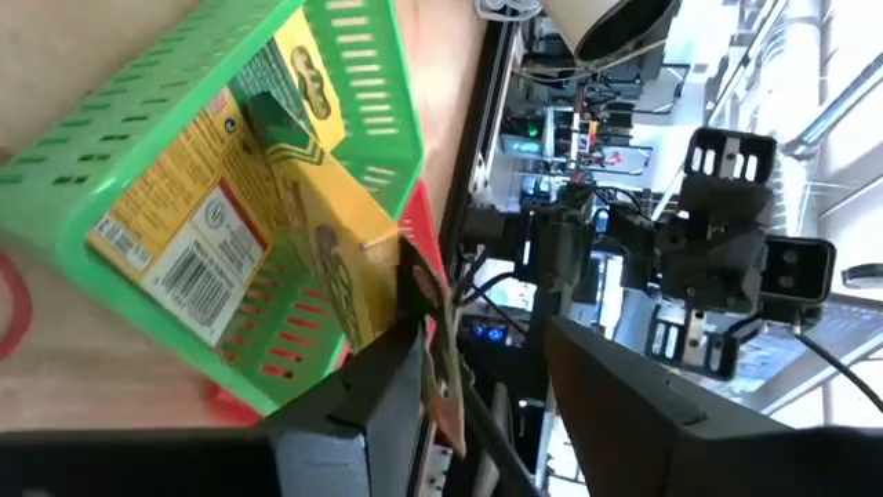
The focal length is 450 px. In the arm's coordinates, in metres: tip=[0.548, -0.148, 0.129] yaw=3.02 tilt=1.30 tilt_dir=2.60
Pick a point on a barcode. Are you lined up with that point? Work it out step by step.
Barcode: pixel (195, 283)
Spot straight below the gripper: (364, 302)
Error right in the picture ~ 0.004 m
Error up in the picture ~ -0.017 m (measured in the arm's xy plane; from this camera angle, the point appears above the landing spot)
Picture right, in the arm's axes = (cos(yaw), sin(yaw)) = (cos(3.02), sin(3.02)) = (-0.993, 0.121)
Picture up, in the arm's axes = (-sin(yaw), cos(yaw)) = (-0.121, -0.993)
Move = error right * picture right + error up * picture up = 0.004 * (-0.993, 0.121) + (-0.017) * (-0.121, -0.993) = (-0.002, 0.017) m
New position = tip + move = (0.548, -0.148) + (-0.002, 0.017) = (0.546, -0.131) m
Length of the move = sqrt((-0.002)**2 + 0.017**2) = 0.017 m
Lined up (within 0.02 m)? 0.017 < 0.02, so yes
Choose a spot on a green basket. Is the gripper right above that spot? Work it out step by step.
Green basket: pixel (69, 177)
Spot straight below the gripper: (364, 302)
Error right in the picture ~ -0.015 m
Error up in the picture ~ 0.038 m
Picture right, in the arm's axes = (cos(yaw), sin(yaw)) = (cos(3.02), sin(3.02)) = (-0.993, 0.121)
Picture up, in the arm's axes = (-sin(yaw), cos(yaw)) = (-0.121, -0.993)
Move = error right * picture right + error up * picture up = -0.015 * (-0.993, 0.121) + 0.038 * (-0.121, -0.993) = (0.010, -0.040) m
New position = tip + move = (0.548, -0.148) + (0.010, -0.040) = (0.558, -0.188) m
Length of the move = sqrt(0.010**2 + (-0.040)**2) = 0.041 m
Lined up (within 0.02 m)? 0.041 >= 0.02, so no
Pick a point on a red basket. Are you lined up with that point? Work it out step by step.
Red basket: pixel (415, 222)
Spot straight below the gripper: (364, 302)
Error right in the picture ~ 0.128 m
Error up in the picture ~ -0.081 m (measured in the arm's xy plane; from this camera angle, the point appears above the landing spot)
Picture right, in the arm's axes = (cos(yaw), sin(yaw)) = (cos(3.02), sin(3.02)) = (-0.993, 0.121)
Picture up, in the arm's axes = (-sin(yaw), cos(yaw)) = (-0.121, -0.993)
Move = error right * picture right + error up * picture up = 0.128 * (-0.993, 0.121) + (-0.081) * (-0.121, -0.993) = (-0.117, 0.096) m
New position = tip + move = (0.548, -0.148) + (-0.117, 0.096) = (0.431, -0.052) m
Length of the move = sqrt((-0.117)**2 + 0.096**2) = 0.151 m
Lined up (within 0.02 m)? 0.151 >= 0.02, so no
